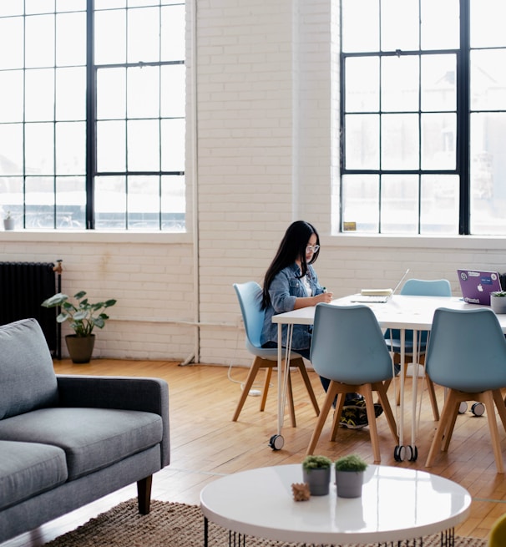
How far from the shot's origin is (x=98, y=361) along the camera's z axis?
8016mm

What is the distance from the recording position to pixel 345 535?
2.53 meters

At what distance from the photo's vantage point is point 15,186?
8688mm

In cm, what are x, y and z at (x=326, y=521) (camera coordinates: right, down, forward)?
(21, 73, 264)

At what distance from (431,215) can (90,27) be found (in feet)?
11.7

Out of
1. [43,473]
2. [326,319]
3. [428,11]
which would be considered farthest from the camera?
[428,11]

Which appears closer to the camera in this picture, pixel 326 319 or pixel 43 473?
pixel 43 473

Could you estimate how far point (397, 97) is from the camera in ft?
24.7

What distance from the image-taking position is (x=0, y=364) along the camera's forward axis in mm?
3729

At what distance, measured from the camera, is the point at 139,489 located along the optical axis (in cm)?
387

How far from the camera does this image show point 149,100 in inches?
321

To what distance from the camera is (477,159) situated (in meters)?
7.38

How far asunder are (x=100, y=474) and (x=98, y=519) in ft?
1.14

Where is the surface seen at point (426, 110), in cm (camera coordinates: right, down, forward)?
(143, -135, 745)

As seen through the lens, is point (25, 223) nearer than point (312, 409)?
No

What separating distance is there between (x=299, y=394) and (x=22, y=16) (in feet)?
15.3

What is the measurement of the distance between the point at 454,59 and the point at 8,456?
17.9 feet

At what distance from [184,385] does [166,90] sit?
9.15 feet

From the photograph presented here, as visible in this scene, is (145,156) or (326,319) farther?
(145,156)

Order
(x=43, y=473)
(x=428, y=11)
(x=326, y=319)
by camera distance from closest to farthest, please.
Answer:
(x=43, y=473), (x=326, y=319), (x=428, y=11)

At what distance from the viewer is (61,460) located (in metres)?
3.29

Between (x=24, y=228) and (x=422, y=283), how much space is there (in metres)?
4.19

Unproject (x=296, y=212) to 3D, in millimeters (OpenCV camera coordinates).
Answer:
(366, -510, 7539)
